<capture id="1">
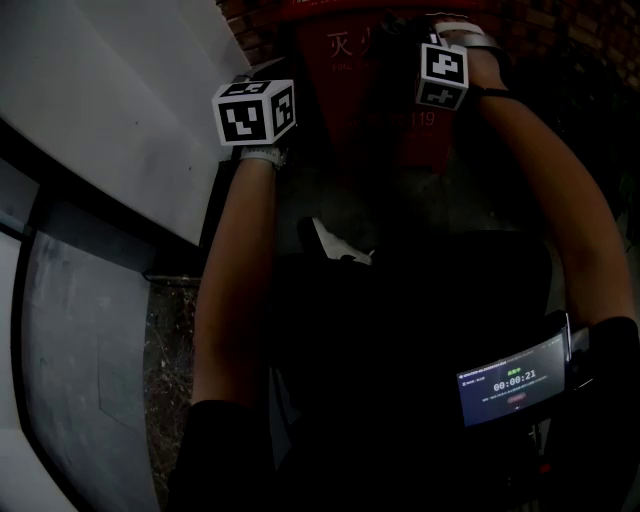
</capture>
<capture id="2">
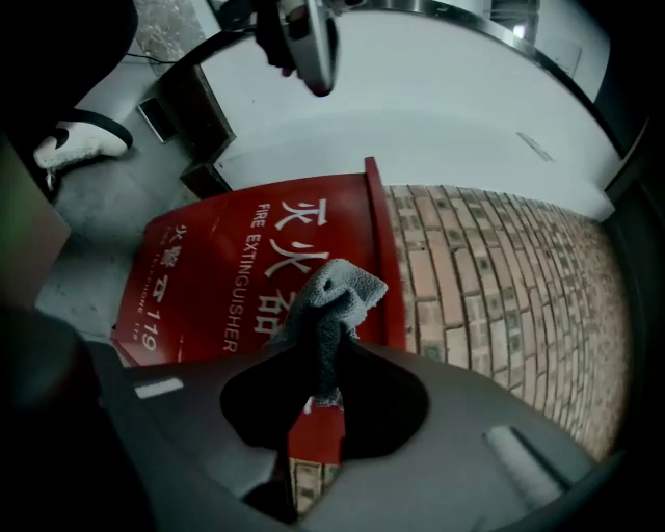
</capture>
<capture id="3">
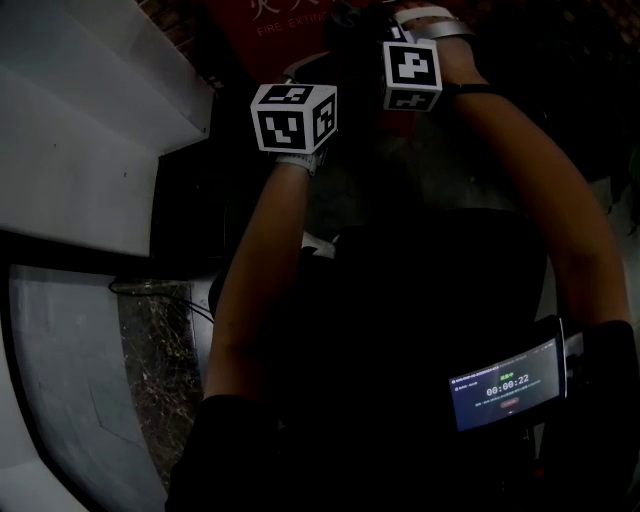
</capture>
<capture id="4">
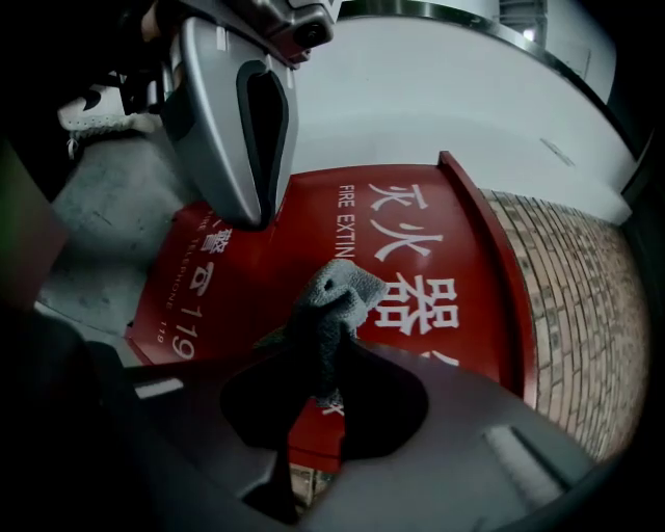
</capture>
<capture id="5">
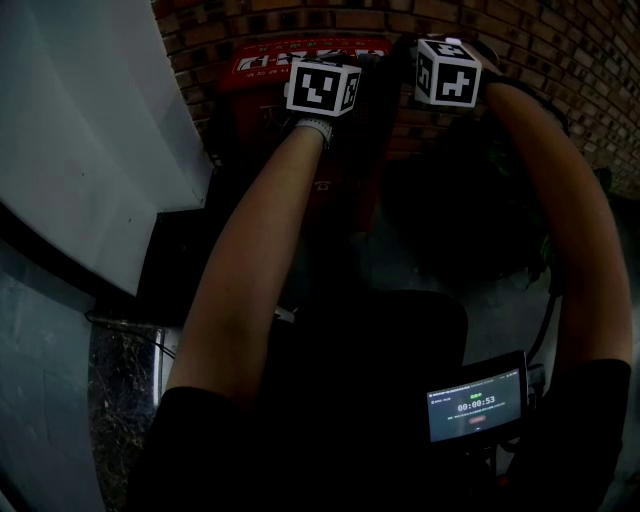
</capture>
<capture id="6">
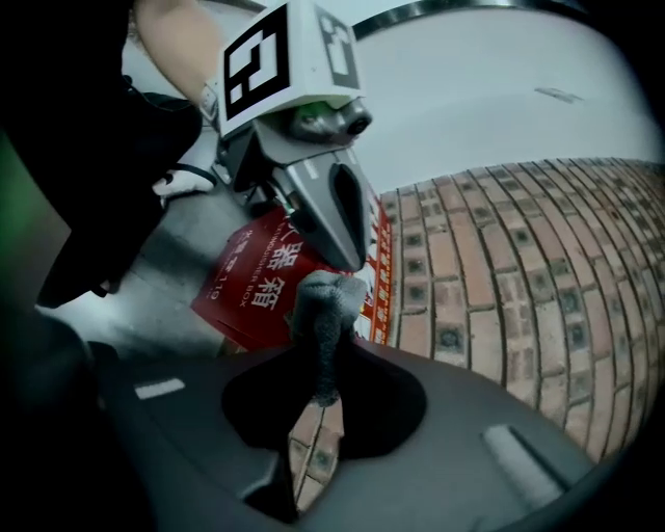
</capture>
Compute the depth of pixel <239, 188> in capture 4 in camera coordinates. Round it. 0.06 m
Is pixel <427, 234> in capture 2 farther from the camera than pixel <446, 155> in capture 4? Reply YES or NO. YES
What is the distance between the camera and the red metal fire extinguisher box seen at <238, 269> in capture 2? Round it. 0.18 m
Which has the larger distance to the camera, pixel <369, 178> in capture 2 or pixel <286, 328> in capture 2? Pixel <369, 178> in capture 2
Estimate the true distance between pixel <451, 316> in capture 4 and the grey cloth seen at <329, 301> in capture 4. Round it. 0.09 m
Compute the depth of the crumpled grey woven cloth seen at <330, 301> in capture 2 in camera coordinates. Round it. 0.10 m
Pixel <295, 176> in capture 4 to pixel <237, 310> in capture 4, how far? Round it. 0.22 m
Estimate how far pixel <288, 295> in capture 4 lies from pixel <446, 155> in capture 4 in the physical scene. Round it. 0.27 m
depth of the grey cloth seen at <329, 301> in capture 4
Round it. 0.11 m
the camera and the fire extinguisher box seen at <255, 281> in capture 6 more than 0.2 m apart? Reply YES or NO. YES
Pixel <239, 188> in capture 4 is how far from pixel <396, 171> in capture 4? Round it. 0.20 m
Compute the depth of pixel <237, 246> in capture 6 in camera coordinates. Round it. 0.43 m
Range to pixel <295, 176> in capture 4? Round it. 0.24 m
